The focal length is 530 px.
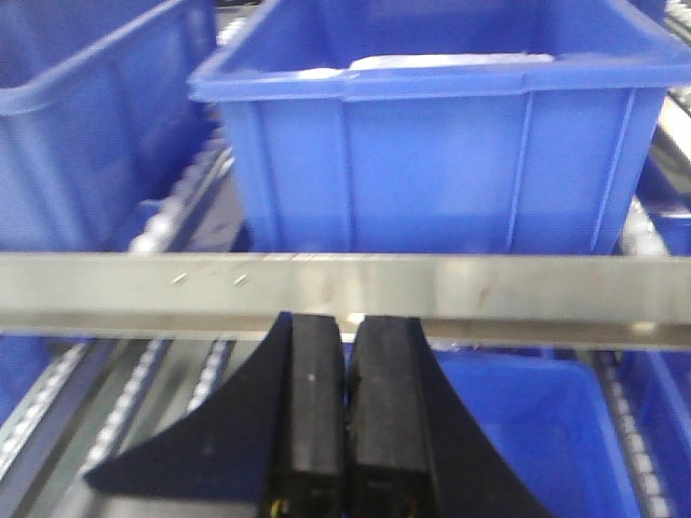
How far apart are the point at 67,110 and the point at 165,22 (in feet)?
0.793

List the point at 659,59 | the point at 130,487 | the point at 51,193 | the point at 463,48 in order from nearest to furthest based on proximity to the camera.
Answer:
the point at 130,487
the point at 659,59
the point at 51,193
the point at 463,48

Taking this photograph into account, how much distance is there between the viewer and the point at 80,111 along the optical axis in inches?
18.60

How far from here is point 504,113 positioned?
0.381m

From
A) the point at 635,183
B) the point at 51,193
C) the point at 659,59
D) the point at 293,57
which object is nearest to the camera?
the point at 659,59

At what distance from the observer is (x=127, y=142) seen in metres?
0.553

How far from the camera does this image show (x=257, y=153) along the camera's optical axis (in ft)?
1.379

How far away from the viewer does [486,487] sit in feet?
0.229

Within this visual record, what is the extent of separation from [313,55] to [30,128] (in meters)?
0.398

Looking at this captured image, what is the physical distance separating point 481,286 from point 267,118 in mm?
219

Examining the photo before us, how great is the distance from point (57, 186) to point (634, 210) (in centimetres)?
49.3

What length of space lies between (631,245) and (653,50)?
0.152 metres

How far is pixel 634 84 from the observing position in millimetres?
351

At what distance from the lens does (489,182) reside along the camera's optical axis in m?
0.417

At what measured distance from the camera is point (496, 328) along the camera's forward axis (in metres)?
0.471

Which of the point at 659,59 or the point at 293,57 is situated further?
the point at 293,57

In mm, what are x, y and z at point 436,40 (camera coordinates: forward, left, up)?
(783, -151, 285)

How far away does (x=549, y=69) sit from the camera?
13.78 inches

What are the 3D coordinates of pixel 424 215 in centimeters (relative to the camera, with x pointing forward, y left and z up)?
(44.3, -7.6, 1.6)

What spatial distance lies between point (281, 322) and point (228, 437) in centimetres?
4.0

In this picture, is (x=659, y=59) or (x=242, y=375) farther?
(x=659, y=59)

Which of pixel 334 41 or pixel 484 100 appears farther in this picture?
pixel 334 41

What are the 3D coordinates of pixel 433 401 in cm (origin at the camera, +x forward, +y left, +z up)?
(8.8, -1.7, -2.8)
